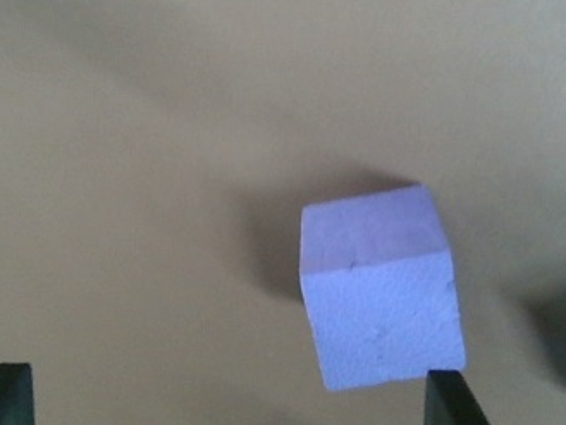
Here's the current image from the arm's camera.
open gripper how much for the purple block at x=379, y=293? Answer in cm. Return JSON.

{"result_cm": 5.9}

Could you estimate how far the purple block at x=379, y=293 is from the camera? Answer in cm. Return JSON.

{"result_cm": 26.0}

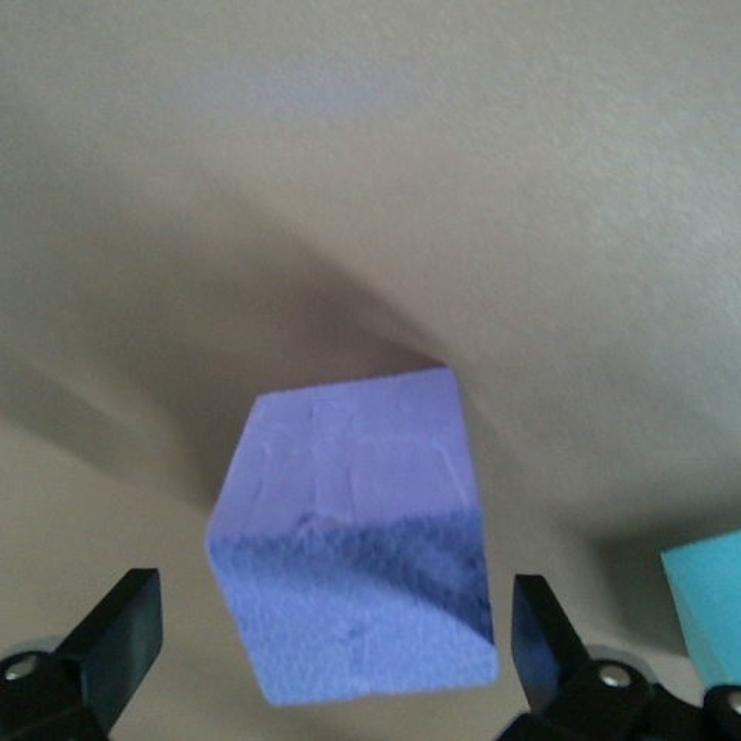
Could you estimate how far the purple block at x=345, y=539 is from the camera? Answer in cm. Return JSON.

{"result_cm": 12.3}

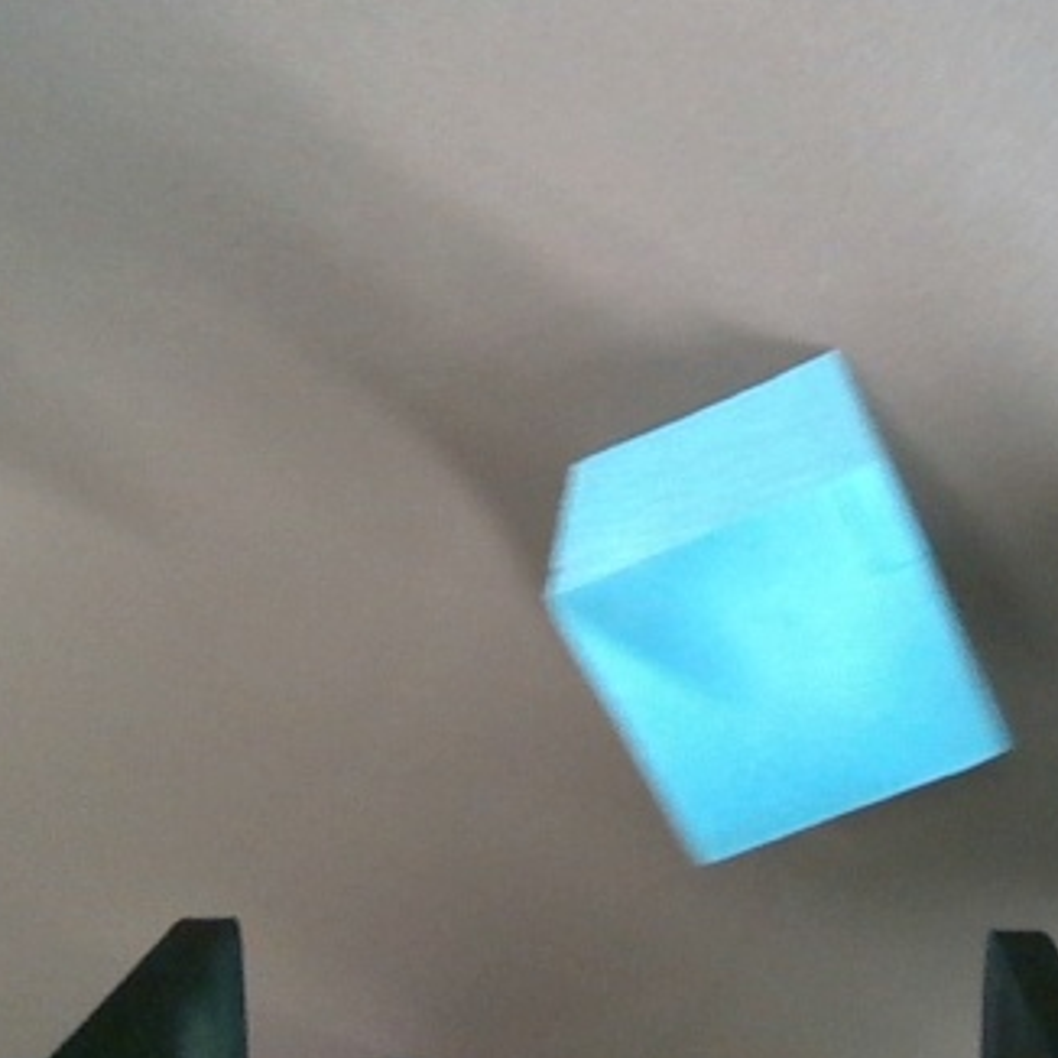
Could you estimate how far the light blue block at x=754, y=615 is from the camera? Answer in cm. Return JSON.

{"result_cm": 20.7}

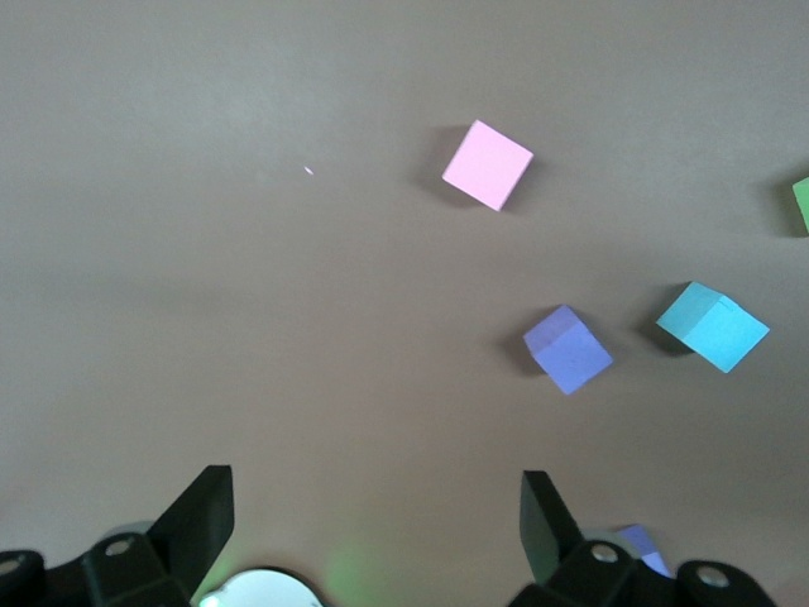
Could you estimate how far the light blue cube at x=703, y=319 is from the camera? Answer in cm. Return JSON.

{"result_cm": 47.7}

